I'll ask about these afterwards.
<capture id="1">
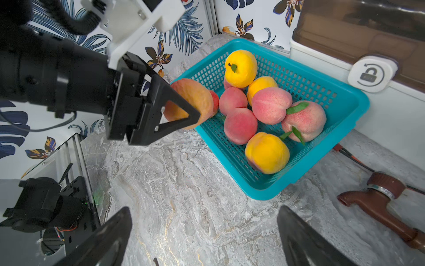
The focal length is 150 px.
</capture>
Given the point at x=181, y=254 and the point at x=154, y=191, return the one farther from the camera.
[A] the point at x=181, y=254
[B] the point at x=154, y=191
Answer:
B
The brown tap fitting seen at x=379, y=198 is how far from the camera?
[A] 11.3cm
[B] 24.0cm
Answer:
B
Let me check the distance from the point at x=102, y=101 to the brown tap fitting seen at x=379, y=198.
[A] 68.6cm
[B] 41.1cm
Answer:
B
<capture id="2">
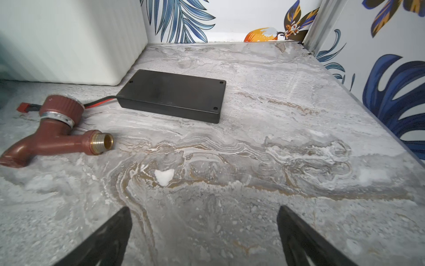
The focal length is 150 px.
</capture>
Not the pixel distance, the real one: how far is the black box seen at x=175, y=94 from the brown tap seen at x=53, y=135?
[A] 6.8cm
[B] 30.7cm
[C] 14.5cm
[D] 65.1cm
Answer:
C
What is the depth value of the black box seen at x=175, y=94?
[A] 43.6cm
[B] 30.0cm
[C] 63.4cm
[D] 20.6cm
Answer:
D
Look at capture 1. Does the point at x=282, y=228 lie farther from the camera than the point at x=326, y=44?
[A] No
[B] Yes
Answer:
A
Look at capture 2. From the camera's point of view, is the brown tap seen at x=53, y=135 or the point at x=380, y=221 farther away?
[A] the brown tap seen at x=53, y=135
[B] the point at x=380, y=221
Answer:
A
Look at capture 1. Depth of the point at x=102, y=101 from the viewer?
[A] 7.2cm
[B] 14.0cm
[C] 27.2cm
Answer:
B
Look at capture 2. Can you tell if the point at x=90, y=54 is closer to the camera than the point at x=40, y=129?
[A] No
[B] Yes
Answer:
A
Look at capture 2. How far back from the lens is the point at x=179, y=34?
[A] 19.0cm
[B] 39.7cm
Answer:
B
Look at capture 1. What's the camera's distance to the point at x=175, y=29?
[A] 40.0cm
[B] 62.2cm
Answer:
B
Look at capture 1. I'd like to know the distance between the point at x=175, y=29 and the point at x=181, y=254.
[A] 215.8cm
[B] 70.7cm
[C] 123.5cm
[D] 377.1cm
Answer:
B
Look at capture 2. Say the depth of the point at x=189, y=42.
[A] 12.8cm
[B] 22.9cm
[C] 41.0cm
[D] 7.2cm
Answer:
C
